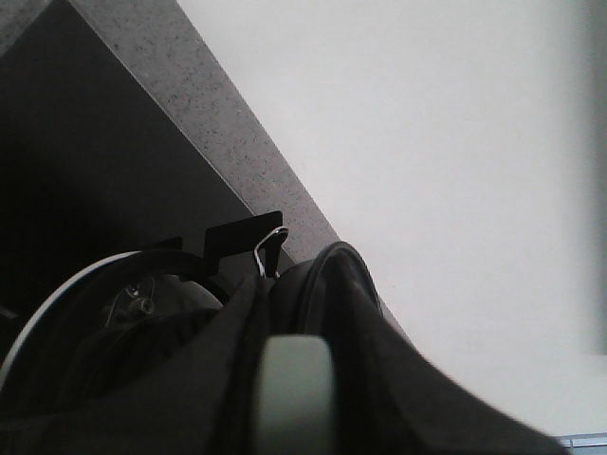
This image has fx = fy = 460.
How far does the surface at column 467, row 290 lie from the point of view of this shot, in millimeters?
approx. 601 millimeters
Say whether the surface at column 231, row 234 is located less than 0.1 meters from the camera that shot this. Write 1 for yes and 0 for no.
0
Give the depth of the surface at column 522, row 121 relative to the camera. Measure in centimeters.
approx. 39.2 centimeters
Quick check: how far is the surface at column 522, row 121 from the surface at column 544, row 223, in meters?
approx. 0.148 meters
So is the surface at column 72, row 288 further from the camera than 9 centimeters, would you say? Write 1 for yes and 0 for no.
1
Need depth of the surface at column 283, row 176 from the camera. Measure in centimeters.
approx. 43.5 centimeters
